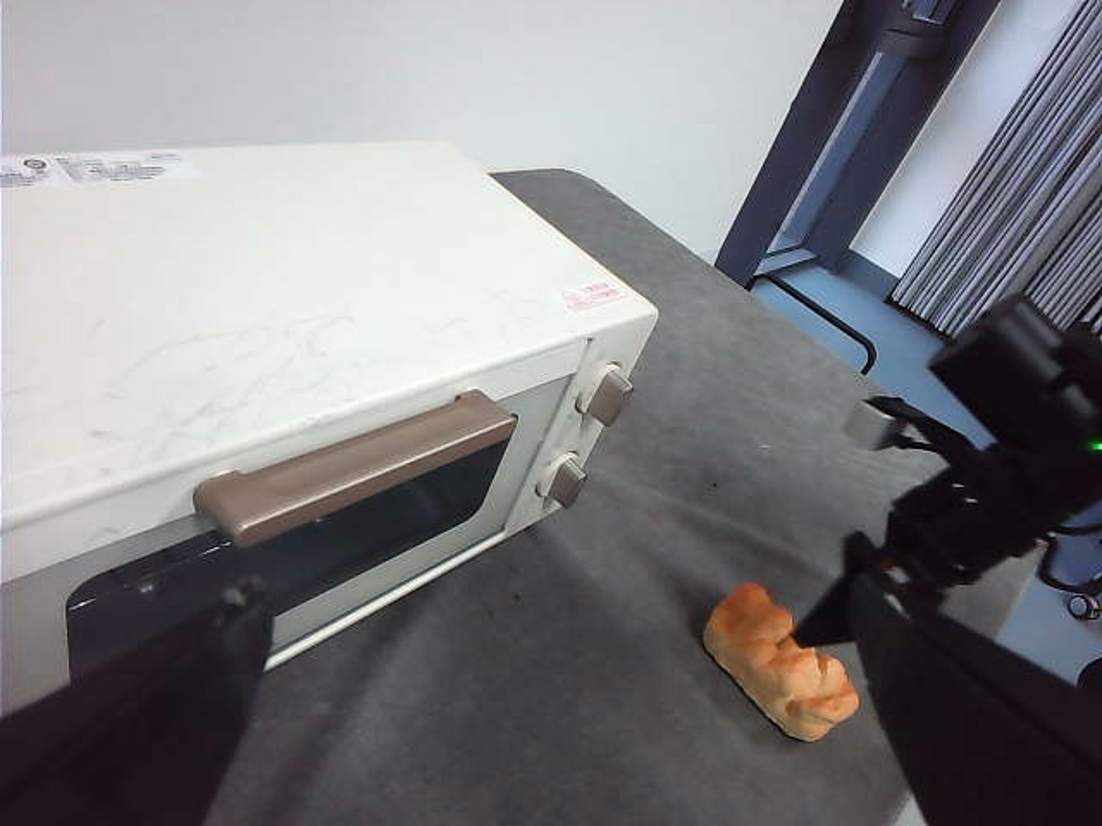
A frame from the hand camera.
Someone behind the camera has a finger on the beige bar handle located at x=259, y=506. Should I tell them to slide it left or right to reach the lumpy golden-brown bread located at x=801, y=689?
(A) right (B) left
(A) right
First claim: the lumpy golden-brown bread located at x=801, y=689 is not nearer the camera than the beige bar handle located at x=259, y=506. Second claim: the beige bar handle located at x=259, y=506 is not nearer the camera than the lumpy golden-brown bread located at x=801, y=689. Which is mistaken, the first claim or the second claim?
(A) the first claim (B) the second claim
(B) the second claim
If the camera faces along -z, as in OpenGL, which would have the smaller z coordinate, the beige bar handle located at x=259, y=506 or the lumpy golden-brown bread located at x=801, y=689?
(A) the beige bar handle (B) the lumpy golden-brown bread
(B) the lumpy golden-brown bread
With x counting up from the image's left edge, would assigning the lumpy golden-brown bread located at x=801, y=689's x to the beige bar handle located at x=259, y=506 by mistake give an x that is too large or too small?
(A) too large (B) too small
(A) too large
